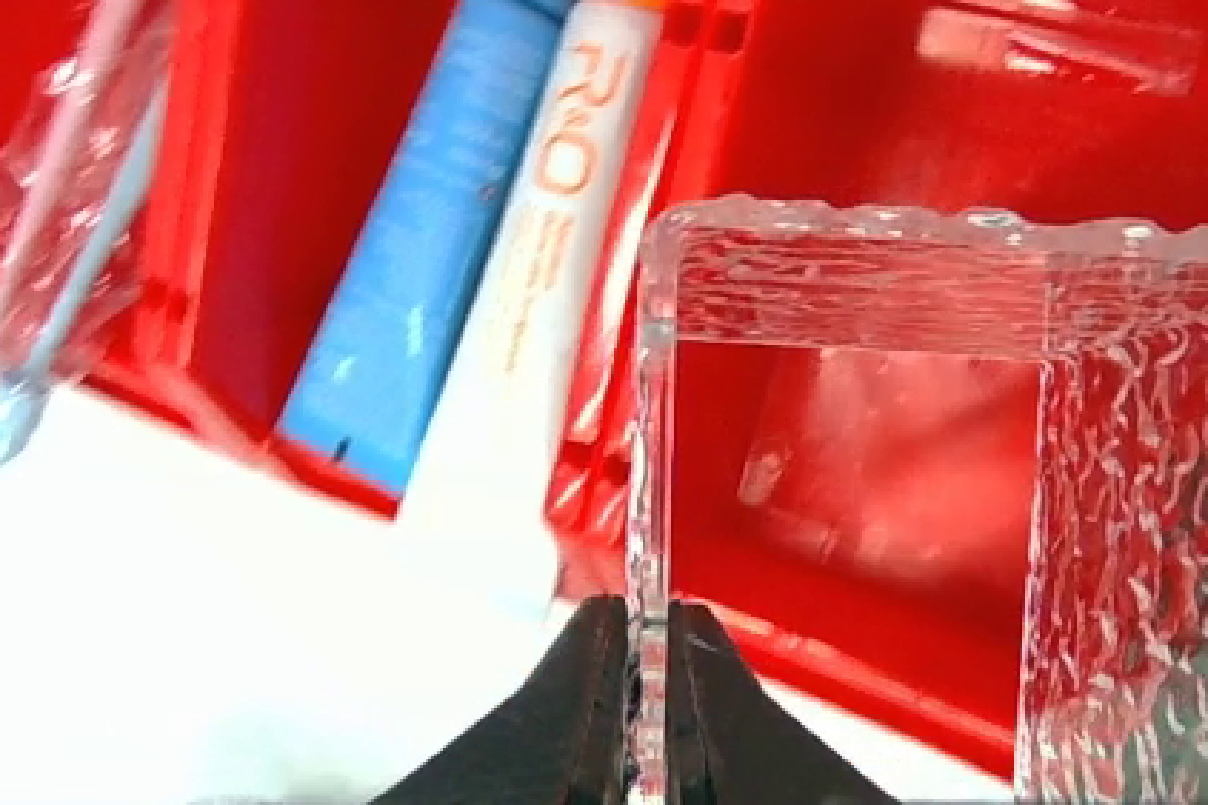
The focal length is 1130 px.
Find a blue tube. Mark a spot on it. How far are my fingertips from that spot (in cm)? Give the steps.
Where the fingertips would meet: at (642, 623), depth ≈ 14.9 cm
Blue tube: at (389, 335), depth ≈ 29.3 cm
Ahead = object depth − fingertip depth = 29.3 − 14.9 = 14.4 cm
Right of the fingertips ≈ -6.9 cm
Down from the fingertips ≈ -5.7 cm
Distance = √(ahead² + right² + down²) = √(14.4² + (-6.9)² + (-5.7)²) = 17.0 cm
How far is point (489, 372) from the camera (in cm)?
28.0
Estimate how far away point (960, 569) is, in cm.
29.0
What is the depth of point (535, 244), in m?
0.27
